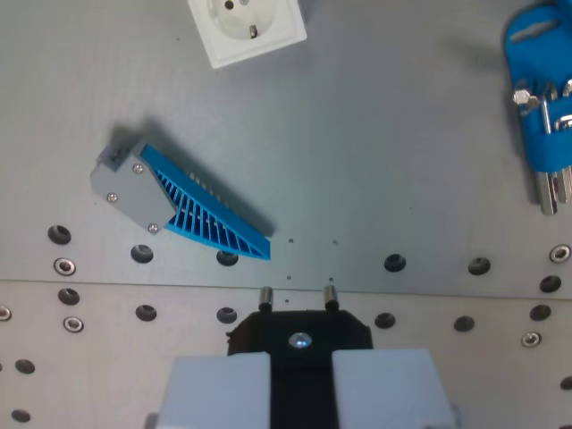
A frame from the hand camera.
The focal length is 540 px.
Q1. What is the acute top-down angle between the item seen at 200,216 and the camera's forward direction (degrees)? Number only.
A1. 44

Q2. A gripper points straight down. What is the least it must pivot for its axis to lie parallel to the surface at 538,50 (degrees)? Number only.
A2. 80

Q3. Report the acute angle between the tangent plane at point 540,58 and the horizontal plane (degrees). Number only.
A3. 11

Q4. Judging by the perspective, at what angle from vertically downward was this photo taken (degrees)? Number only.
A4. 28

